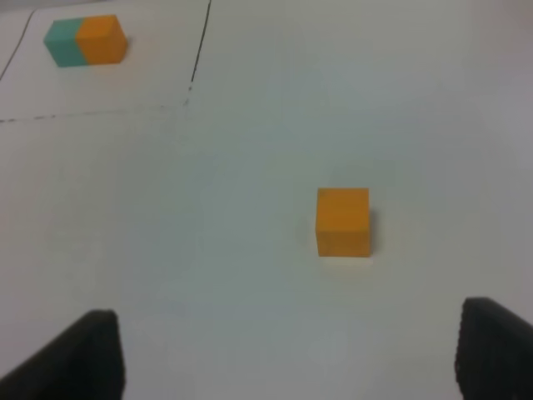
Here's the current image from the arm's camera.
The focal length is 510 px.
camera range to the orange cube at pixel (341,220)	38 centimetres
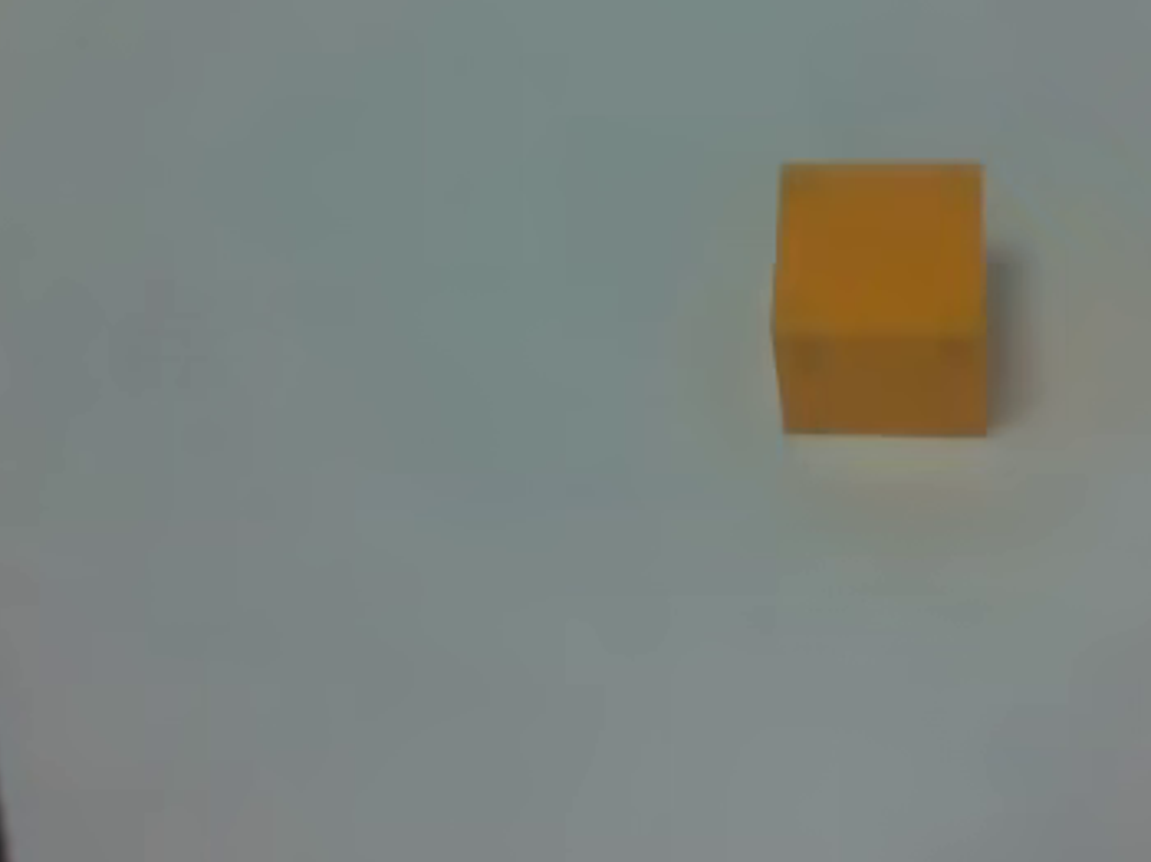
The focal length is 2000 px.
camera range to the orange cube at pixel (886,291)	38 centimetres
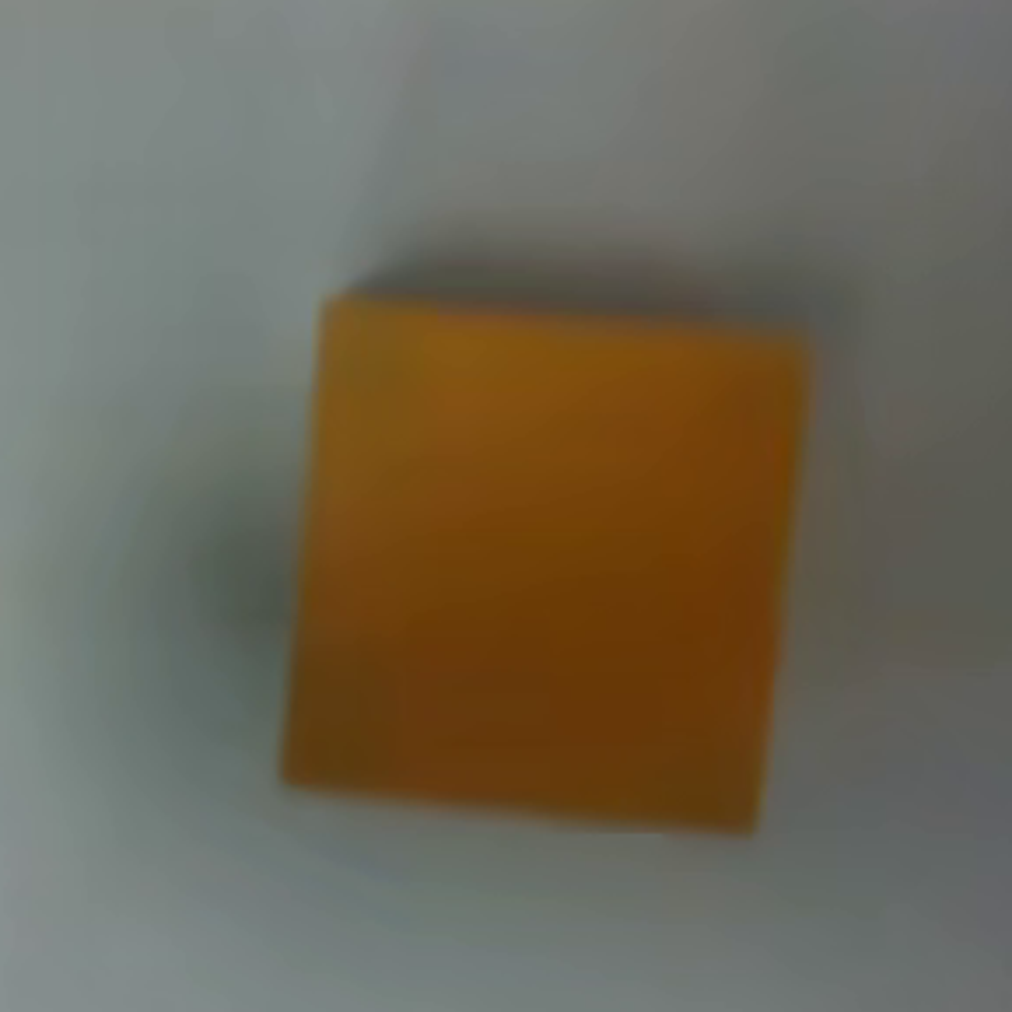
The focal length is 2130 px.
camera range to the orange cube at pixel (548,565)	17 centimetres
